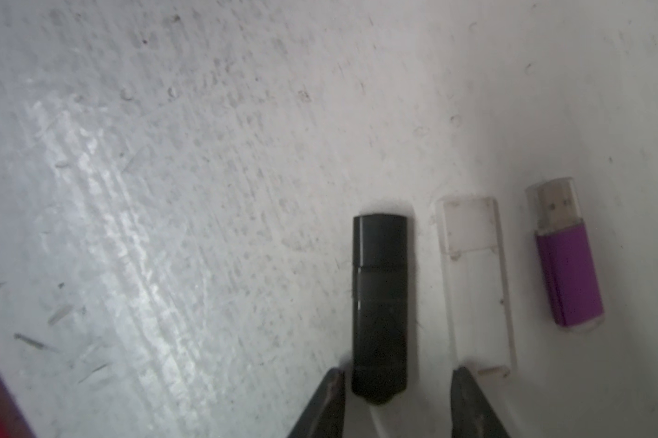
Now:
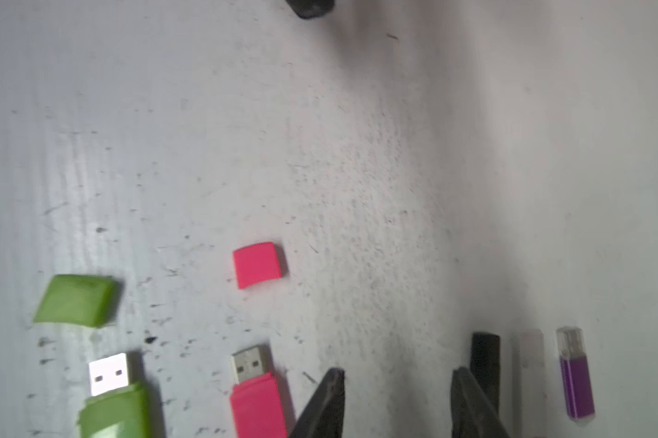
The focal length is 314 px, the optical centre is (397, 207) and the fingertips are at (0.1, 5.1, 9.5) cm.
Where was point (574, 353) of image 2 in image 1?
[559, 222]
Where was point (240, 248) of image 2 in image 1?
out of view
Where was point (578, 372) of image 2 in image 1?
[568, 252]
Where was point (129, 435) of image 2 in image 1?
out of view
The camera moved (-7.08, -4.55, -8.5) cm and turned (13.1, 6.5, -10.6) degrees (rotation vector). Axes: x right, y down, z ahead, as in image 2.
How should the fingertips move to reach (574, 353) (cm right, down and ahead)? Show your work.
Match in image 1: (559, 222)
Lens distortion: small
Without the rotation = (559, 222) rotated by (-13.1, -6.5, 10.6) degrees = (511, 320)
Parallax in x = 511 - 574 = -63 px
Pixels from centre = 511 - 397 = 114 px
Depth = (focal length · move right - pixels from centre · move ahead) / parallax = (314 · (-7.08) - 114 · (-8.5)) / (-63) = (-2223.12 - (-969)) / (-63) = -1254.12 / (-63) = 19.9 cm
Right of the camera ≈ 11.3 cm
Down from the camera ≈ 8.7 cm
From the fingertips = (right, down, depth) - fingertips = (11.3, 8.7, 19.9) - (0.1, 5.1, 9.5) = (11.2, 3.6, 10.4) cm
Would the fingertips close on that exact spot? no
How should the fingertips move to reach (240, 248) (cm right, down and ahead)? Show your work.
Match in image 1: out of view, so can't triangulate
Depth ≈ 14.3 cm
Right of the camera = (x - centre x) · depth / focal length = (240 - 397) · 14.3 / 314 = -7.1 cm
Down from the camera = (y - centre y) · depth / focal length = (248 - 207) · 14.3 / 314 = 1.9 cm
From the fingertips = (right, down, depth) - fingertips = (-7.1, 1.9, 14.3) - (0.1, 5.1, 9.5) = (-7.2, -3.2, 4.8) cm
Would the fingertips close on that exact spot? no
